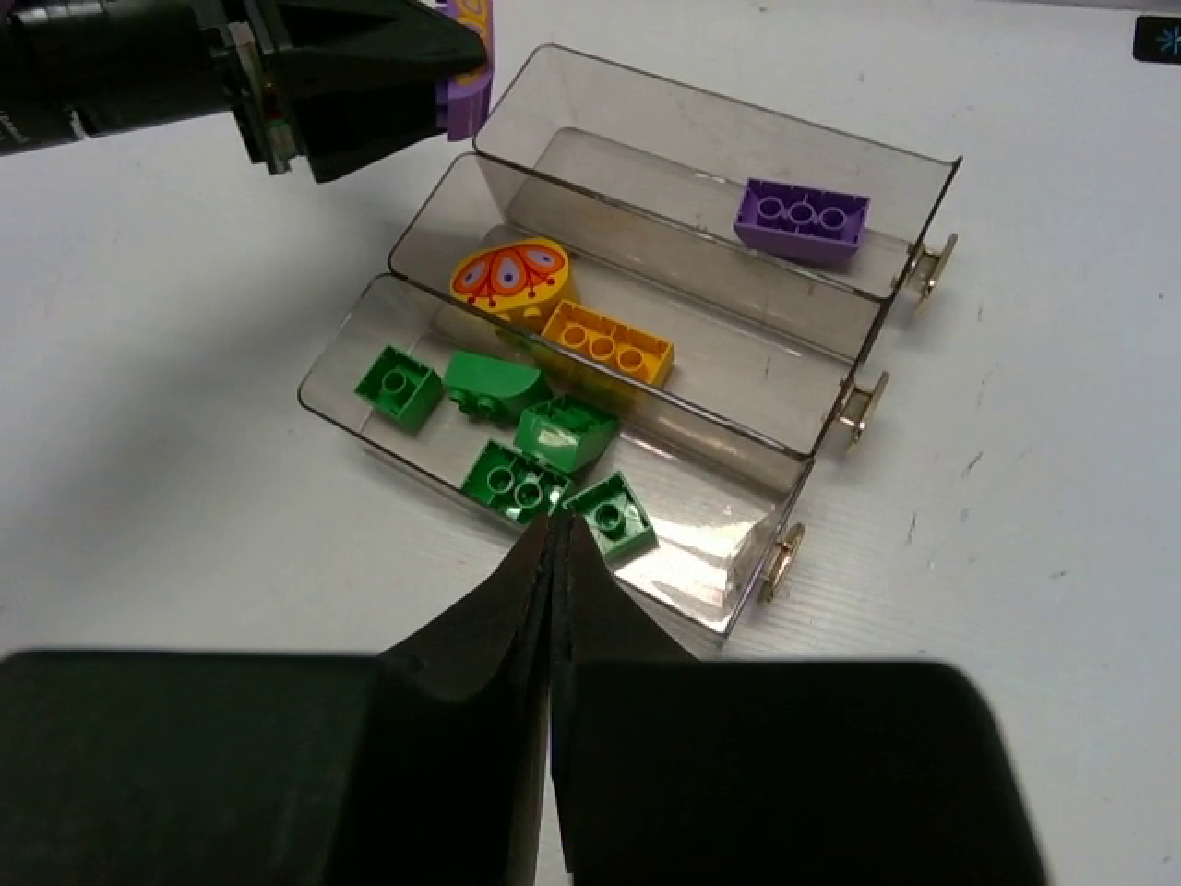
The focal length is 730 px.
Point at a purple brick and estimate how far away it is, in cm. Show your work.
Location: (814, 226)
Opposite edges: (738, 213), (860, 234)
Size in the image = √((860 - 738)² + (234 - 213)²) = 124 px
True size ≈ 6.3 cm
Distance from the camera = focal length × true size / size in the image = 730 × 6.3 / 124 = 37.1 cm
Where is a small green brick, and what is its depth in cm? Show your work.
Location: (403, 388)
Opposite edges: (373, 367), (433, 410)
Size in the image = √((433 - 373)² + (410 - 367)²) = 74 px
True size ≈ 3.9 cm
Distance from the camera = focal length × true size / size in the image = 730 × 3.9 / 74 = 38.5 cm
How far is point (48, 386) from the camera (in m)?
0.443
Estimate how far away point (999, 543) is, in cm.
32.5
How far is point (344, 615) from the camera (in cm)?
36.4
